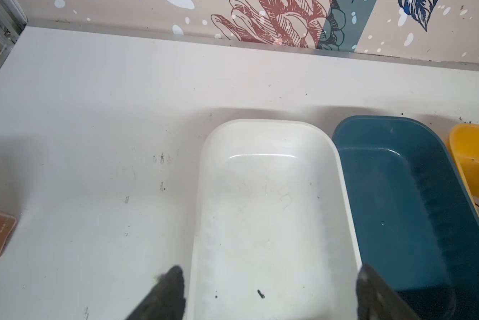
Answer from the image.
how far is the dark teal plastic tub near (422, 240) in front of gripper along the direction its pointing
approx. 172mm
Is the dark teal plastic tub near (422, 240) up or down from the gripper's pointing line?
down
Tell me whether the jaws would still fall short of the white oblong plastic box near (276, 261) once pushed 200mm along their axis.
no
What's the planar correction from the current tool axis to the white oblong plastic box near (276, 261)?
right by 9mm and down by 162mm
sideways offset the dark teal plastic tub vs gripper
right by 209mm
